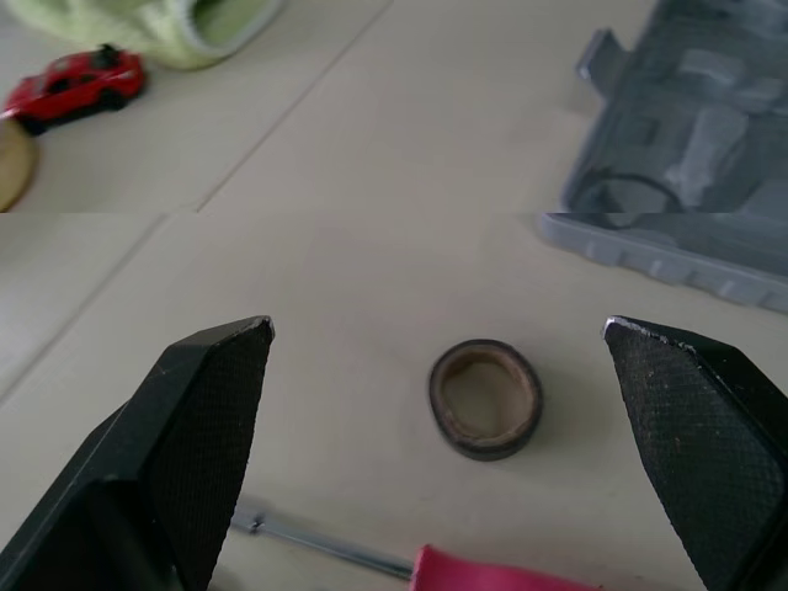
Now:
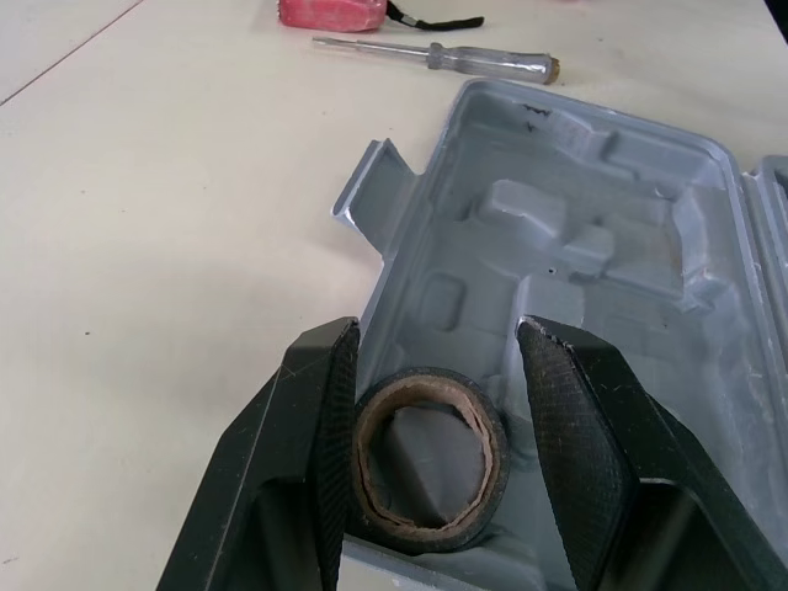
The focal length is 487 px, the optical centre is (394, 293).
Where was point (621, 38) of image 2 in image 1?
out of view
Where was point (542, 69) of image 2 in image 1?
out of view
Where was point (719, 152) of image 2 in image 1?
out of view
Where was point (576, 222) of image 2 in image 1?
[753, 75]
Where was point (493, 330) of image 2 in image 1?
[675, 144]
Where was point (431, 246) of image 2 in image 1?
[635, 98]
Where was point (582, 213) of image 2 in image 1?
[764, 72]
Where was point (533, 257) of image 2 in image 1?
[713, 102]
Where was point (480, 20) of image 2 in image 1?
out of view
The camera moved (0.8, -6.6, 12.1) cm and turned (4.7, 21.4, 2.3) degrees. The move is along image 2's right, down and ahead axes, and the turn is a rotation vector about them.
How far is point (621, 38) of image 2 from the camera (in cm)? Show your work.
Match in image 1: out of view, so can't triangulate
Depth by eye ≈ 30.4 cm
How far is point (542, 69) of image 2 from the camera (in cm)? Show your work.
Match in image 1: out of view, so can't triangulate
Depth by eye ≈ 25.3 cm
